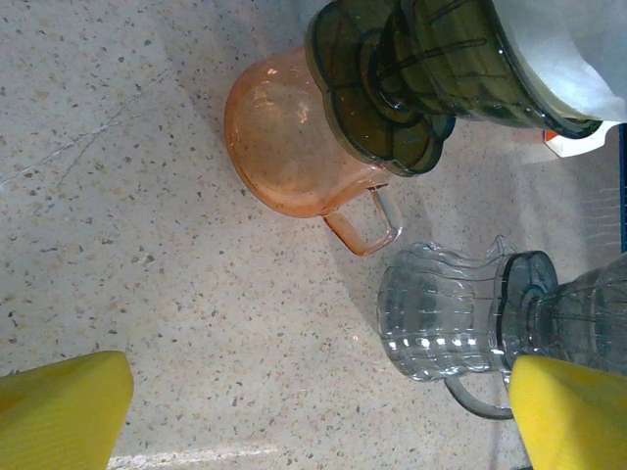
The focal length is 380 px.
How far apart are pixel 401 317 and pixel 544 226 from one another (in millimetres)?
329

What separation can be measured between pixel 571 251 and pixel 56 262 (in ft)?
1.98

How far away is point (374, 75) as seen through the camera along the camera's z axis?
173mm

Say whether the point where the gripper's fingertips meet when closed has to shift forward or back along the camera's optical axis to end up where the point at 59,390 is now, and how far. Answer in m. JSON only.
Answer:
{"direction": "back", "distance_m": 0.023}

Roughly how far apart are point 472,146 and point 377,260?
0.623ft

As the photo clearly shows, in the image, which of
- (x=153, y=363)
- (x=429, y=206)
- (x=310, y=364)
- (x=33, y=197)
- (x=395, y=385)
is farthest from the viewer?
(x=429, y=206)

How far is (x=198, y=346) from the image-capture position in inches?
8.31

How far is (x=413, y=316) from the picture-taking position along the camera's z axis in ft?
0.86

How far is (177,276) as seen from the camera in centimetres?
20.8

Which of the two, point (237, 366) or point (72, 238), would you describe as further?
point (237, 366)

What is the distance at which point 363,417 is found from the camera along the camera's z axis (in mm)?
279

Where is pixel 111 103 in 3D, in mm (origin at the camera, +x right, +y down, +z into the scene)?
(-104, -68, 195)

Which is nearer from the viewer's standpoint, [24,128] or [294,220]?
[24,128]

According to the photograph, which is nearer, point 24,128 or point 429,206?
point 24,128

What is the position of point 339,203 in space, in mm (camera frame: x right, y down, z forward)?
(16, -19, 231)

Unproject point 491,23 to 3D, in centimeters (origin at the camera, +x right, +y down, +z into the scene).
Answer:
(4.8, -5.7, 10.2)

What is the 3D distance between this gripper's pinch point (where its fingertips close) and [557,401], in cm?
5.1

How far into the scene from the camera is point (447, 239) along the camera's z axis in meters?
0.36

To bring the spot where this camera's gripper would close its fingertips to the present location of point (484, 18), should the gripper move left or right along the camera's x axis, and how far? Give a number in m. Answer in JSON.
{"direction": "right", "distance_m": 0.045}

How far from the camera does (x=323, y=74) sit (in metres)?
0.16

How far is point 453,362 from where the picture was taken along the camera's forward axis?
249 mm

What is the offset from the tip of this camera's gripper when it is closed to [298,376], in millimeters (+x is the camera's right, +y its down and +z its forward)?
(-11, 58, 155)

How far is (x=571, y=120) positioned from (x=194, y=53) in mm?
198

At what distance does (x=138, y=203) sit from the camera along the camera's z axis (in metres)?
0.20

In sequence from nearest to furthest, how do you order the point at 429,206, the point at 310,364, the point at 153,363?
the point at 153,363 < the point at 310,364 < the point at 429,206

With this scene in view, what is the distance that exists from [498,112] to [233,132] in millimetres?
149

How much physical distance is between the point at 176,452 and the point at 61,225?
0.427ft
